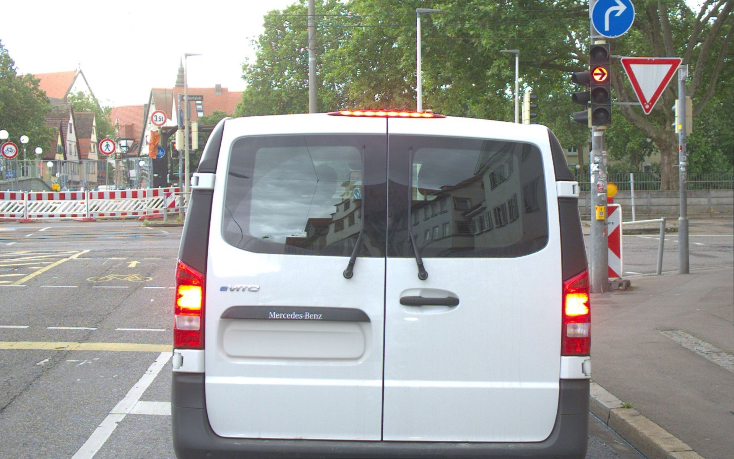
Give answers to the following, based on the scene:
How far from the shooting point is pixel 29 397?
9.36 meters

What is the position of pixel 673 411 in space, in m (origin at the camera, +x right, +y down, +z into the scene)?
(2.04, 1.23, 8.65)

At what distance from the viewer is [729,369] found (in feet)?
35.5

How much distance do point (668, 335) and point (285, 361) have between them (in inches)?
336

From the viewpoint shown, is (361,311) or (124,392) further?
(124,392)

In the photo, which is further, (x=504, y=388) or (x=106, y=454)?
(x=106, y=454)

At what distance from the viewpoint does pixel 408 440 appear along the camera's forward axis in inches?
217

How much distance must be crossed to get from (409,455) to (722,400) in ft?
14.4

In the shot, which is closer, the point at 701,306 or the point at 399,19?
the point at 701,306

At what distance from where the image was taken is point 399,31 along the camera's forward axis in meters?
49.5

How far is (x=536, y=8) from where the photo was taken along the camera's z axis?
139ft

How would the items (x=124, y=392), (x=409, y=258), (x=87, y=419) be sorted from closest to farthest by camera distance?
(x=409, y=258) → (x=87, y=419) → (x=124, y=392)

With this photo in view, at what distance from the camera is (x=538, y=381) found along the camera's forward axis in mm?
5461

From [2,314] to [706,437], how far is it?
897 centimetres

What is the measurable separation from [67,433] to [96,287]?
1013 centimetres

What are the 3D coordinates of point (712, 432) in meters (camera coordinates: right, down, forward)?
(2.13, 1.26, 8.02)

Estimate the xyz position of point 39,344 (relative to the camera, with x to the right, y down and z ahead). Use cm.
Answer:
(-302, 110, 1217)

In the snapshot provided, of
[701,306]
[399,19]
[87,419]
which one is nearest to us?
[87,419]

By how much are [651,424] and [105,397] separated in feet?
13.0

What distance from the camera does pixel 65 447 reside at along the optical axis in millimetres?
7857

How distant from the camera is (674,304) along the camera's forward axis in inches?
631

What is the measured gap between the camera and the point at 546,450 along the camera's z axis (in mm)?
5470

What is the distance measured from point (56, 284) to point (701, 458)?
41.7 feet
